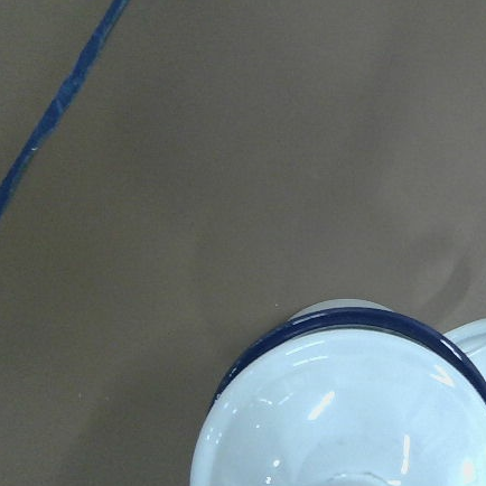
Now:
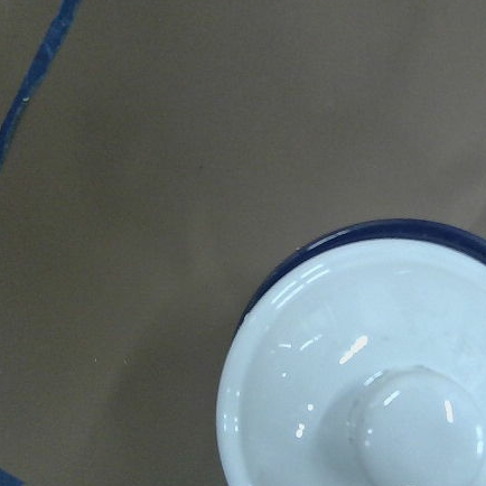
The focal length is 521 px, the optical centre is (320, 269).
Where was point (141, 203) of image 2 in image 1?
[134, 252]
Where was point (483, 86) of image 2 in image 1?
[452, 172]
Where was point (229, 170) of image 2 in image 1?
[218, 229]
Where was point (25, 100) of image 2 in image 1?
[33, 149]
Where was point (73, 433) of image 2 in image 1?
[51, 463]
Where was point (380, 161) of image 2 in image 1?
[356, 232]
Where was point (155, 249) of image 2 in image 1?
[143, 295]
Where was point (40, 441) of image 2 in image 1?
[20, 468]
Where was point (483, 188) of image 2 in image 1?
[447, 263]
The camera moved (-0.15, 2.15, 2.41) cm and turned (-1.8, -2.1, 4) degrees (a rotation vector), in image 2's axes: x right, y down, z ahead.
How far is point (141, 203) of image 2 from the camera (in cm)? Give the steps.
Match in image 1: (134, 252)
Lens distortion: small
Without the rotation = (134, 252) rotated by (1.8, 2.1, -4) degrees = (154, 248)
Shift in y = 248 - 203 = 45 px
Pixels from centre = 248 - 269 = -21 px
Depth = (focal length * move down - pixels from centre * move ahead) / shift = (521 * 2.15 - (-21) * 2.41) / 45 = (1120.15 - (-50.61)) / 45 = 1170.76 / 45 = 26.0 cm
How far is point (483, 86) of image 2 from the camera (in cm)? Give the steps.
Match in image 1: (452, 172)
Lens distortion: small
Without the rotation = (452, 172) rotated by (1.8, 2.1, -4) degrees = (466, 144)
Shift in y = 144 - 86 = 58 px
Pixels from centre = 144 - 269 = -125 px
Depth = (focal length * move down - pixels from centre * move ahead) / shift = (521 * 2.15 - (-125) * 2.41) / 58 = (1120.15 - (-301.25)) / 58 = 1421.4 / 58 = 24.5 cm
